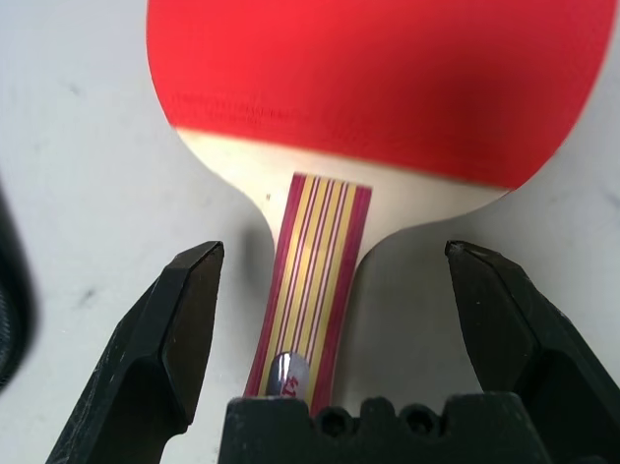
How far away does the handle at column 314, row 263 sit from the point where this was shot? Roughly is fine.
Somewhere near 5 in.
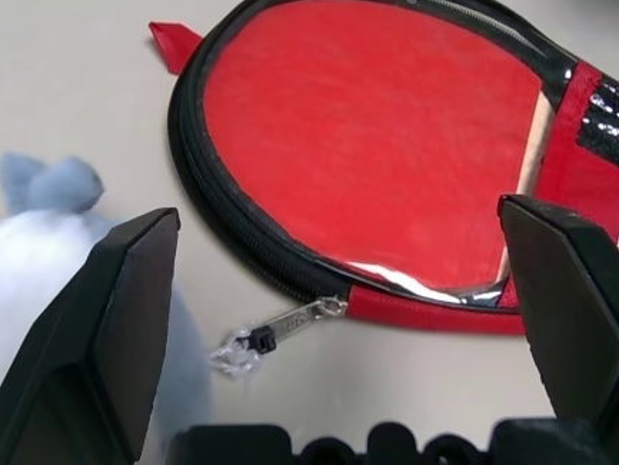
How far away does the spot at pixel column 86, row 371 sit from the point where this was shot? Roughly is fine.
Somewhere near 3 in.
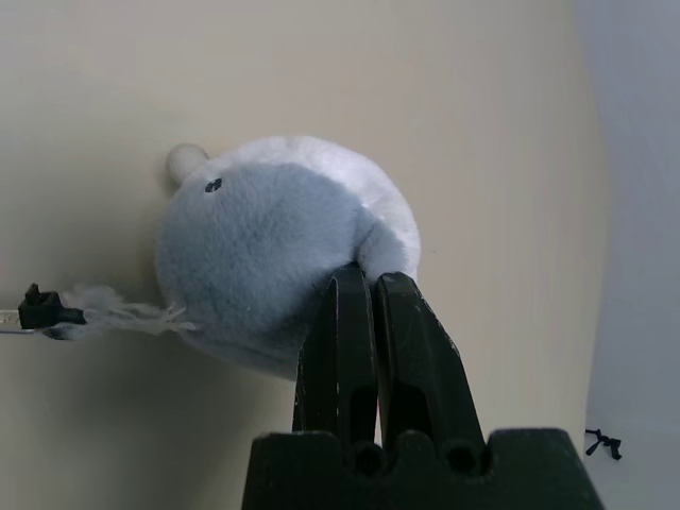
How far away does the spot at pixel column 235, row 306 sit from the point where this was shot? Roughly is fine.
Somewhere near 5 in.
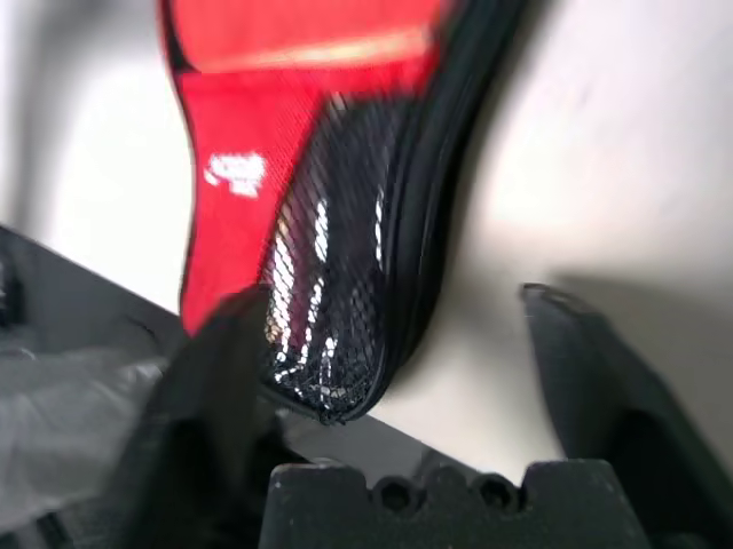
How far away does the spot at pixel column 404, row 76 sit from the point where this was shot? Roughly is fine.
Somewhere near 5 in.
